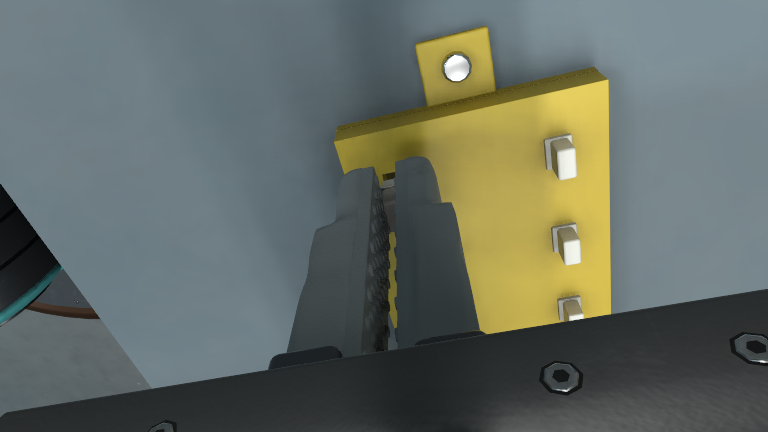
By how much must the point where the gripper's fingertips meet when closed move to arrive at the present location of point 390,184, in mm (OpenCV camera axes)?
(0, -2, 2)

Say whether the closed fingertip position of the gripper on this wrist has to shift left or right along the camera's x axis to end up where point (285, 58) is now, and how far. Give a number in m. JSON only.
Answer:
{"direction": "left", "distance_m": 0.036}

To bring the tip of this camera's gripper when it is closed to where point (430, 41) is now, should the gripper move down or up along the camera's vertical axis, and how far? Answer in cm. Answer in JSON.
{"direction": "up", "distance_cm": 4.9}

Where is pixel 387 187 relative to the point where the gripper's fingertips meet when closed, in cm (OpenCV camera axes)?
(-0.1, -0.1, 0.1)

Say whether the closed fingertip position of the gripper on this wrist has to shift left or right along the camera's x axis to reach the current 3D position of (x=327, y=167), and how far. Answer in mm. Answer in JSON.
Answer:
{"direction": "left", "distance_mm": 24}

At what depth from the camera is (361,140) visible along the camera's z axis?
0.168 meters

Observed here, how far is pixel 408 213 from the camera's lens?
12.0cm

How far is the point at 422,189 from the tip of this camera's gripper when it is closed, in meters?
0.026

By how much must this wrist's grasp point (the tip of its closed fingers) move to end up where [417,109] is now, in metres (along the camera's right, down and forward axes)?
(0.009, -0.030, 0.022)

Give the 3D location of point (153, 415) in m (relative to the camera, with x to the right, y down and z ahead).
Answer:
(-0.031, 0.027, 0.067)

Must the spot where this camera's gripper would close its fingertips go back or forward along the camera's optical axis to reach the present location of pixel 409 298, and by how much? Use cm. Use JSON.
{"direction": "back", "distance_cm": 5.8}

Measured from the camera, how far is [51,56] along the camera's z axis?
168mm

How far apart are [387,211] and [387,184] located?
13 millimetres

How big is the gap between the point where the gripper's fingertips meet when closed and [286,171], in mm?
56

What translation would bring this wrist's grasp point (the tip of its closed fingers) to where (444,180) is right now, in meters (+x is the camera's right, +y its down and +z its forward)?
(0.019, -0.005, 0.023)

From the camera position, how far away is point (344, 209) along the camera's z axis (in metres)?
0.129

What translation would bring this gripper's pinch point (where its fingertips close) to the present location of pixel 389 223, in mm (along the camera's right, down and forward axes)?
(-1, 10, -3)

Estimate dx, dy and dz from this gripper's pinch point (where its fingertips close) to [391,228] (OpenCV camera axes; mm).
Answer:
(0, 11, -2)
